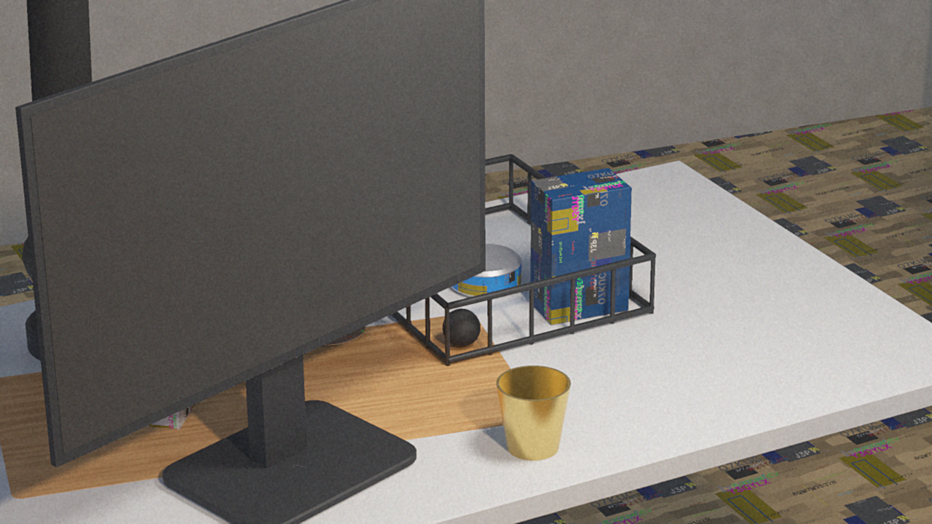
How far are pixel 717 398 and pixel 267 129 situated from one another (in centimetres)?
60.7

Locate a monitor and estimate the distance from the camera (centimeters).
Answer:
(253, 236), 212.6 centimeters

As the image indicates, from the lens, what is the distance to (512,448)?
7.500 feet

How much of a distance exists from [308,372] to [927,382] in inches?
26.39

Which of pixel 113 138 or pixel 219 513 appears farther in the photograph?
pixel 219 513

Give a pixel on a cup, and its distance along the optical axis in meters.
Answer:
(533, 410), 2.246 meters

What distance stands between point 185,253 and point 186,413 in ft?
1.12

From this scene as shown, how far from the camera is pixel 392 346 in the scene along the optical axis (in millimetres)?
2508

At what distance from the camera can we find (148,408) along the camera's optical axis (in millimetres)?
2093

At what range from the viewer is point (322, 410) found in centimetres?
235.9

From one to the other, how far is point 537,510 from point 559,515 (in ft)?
5.17

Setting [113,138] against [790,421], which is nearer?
[113,138]

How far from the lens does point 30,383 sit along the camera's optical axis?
2437 millimetres

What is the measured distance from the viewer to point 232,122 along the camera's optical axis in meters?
2.06

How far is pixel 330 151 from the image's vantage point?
2167 mm

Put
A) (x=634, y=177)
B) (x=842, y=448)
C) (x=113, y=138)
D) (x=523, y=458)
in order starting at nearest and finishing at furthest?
(x=113, y=138), (x=523, y=458), (x=634, y=177), (x=842, y=448)

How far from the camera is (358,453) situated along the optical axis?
2276 mm

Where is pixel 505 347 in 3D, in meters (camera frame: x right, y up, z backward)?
(0.044, -0.095, -2.492)

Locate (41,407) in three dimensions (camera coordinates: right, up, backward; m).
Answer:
(-0.450, -0.155, -2.387)
